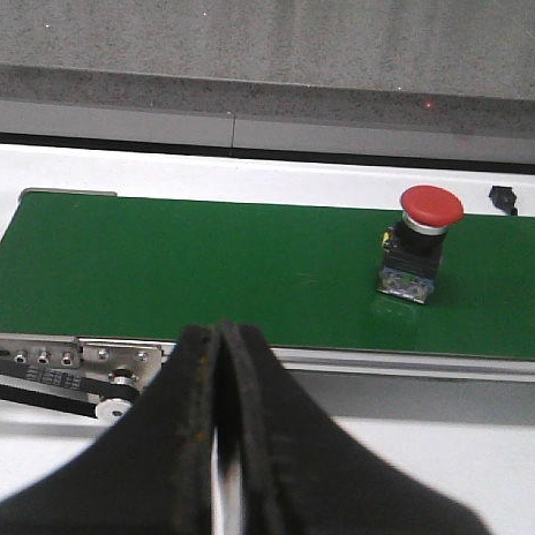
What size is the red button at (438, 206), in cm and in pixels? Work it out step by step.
Physical span ≈ 3.7 cm
Opposite edges: (402, 206), (461, 206)
Span in pixels = 461 - 402 = 59 px
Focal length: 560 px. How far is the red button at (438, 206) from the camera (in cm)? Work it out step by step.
Depth = focal length * physical span / span in pixels = 560 * 3.7 / 59 = 35.1 cm
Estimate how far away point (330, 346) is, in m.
0.359
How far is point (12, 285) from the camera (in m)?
0.386
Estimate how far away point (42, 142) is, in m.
0.658
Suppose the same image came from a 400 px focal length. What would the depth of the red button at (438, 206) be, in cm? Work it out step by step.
Depth = focal length * physical span / span in pixels = 400 * 3.7 / 59 = 25.1 cm
